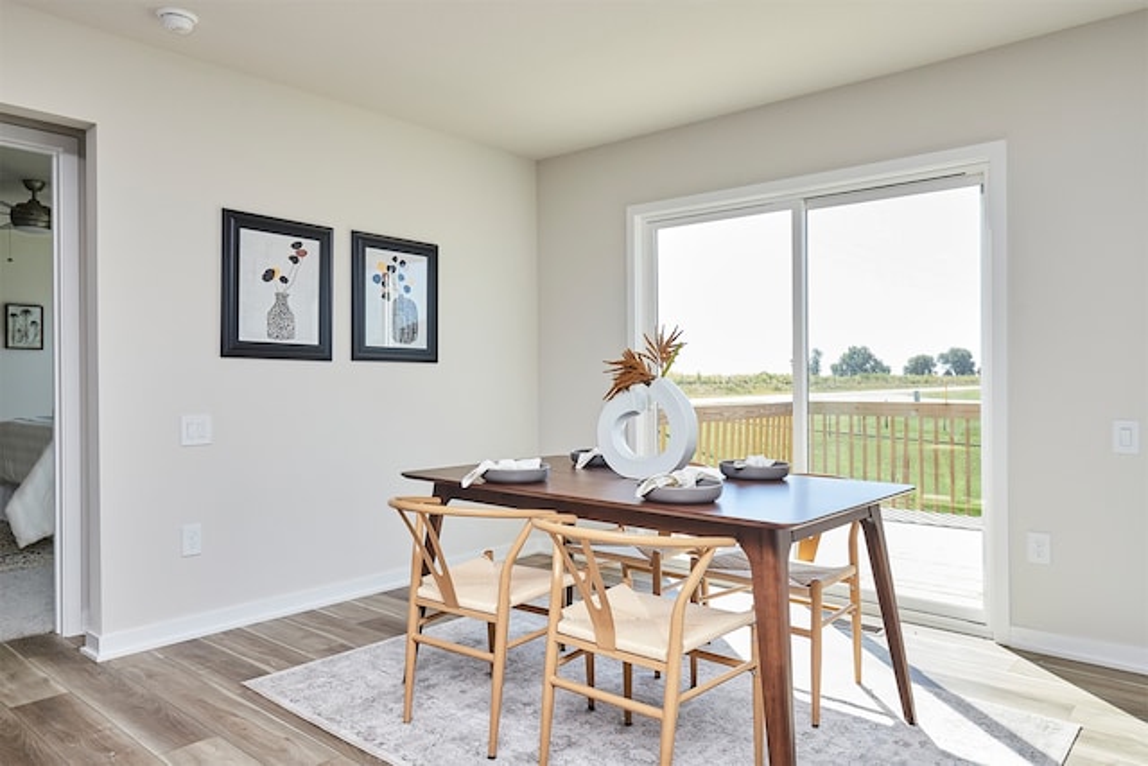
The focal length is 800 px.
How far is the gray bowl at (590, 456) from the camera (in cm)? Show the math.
Edge pixels: (570, 458), (603, 457)
True span ≈ 12.7 cm
Span in pixels = √((603 − 570)² + (458 − 457)²) = 33 px
Depth = focal length × true span / span in pixels = 800 × 12.7 / 33 = 307.9 cm
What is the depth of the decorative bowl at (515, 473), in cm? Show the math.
Edge pixels: (482, 477), (548, 472)
True span ≈ 22.0 cm
Span in pixels = √((548 − 482)² + (477 − 472)²) = 66 px
Depth = focal length × true span / span in pixels = 800 × 22.0 / 66 = 266.7 cm
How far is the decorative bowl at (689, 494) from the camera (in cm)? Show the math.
Edge pixels: (644, 495), (722, 490)
True span ≈ 21.7 cm
Span in pixels = √((722 − 644)² + (495 − 490)²) = 78 px
Depth = focal length × true span / span in pixels = 800 × 21.7 / 78 = 222.6 cm
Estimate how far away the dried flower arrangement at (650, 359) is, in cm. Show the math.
Edge pixels: (609, 388), (686, 345)
True span ≈ 28.7 cm
Span in pixels = √((686 − 609)² + (388 − 345)²) = 88 px
Depth = focal length × true span / span in pixels = 800 × 28.7 / 88 = 260.9 cm
